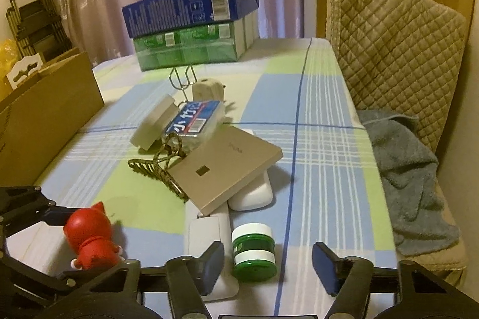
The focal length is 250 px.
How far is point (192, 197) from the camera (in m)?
0.21
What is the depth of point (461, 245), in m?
0.48
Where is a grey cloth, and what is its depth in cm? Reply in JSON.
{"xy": [407, 164], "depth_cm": 55.8}
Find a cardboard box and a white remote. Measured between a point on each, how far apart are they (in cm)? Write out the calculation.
Cardboard box: at (224, 1), depth ≈ 39.1 cm
White remote: at (258, 194), depth ≈ 21.7 cm
Gap across the image ≈ 37.9 cm
Depth gap = 39.1 - 21.7 = 17.4 cm
Straight-line distance = sqrt(gap across the image^2 + depth gap^2) = sqrt(37.9^2 + 17.4^2) = 41.7 cm
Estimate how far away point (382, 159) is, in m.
0.56
